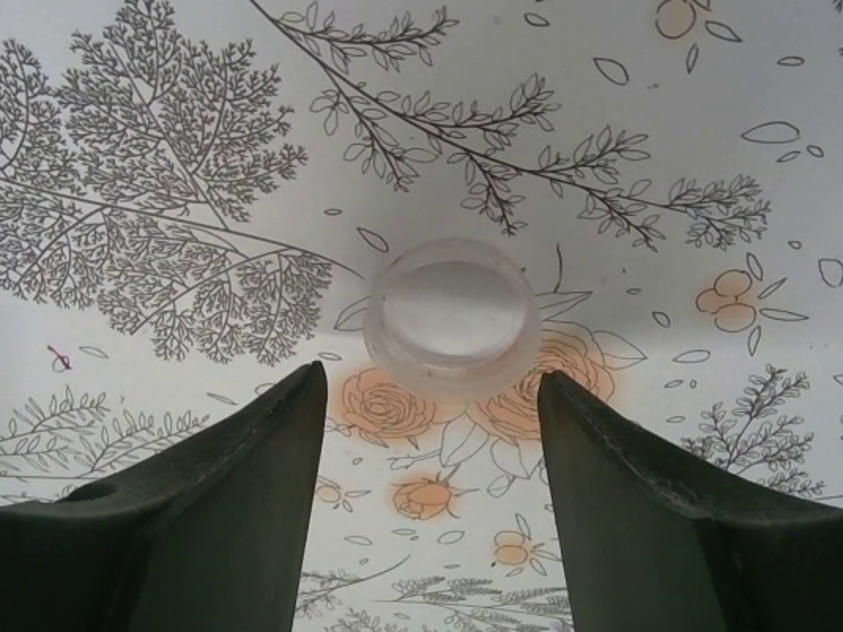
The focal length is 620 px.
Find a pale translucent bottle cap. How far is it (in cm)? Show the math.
Location: (454, 319)
Edge pixels: (367, 347), (533, 297)
Apparent size = √((533 − 367)² + (347 − 297)²) = 173 px
Real size ≈ 4.5 cm
Depth = focal length × real size / apparent size = 620 × 4.5 / 173 = 16.1 cm
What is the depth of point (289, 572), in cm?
11.4
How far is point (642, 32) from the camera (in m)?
0.12
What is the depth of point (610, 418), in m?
0.11
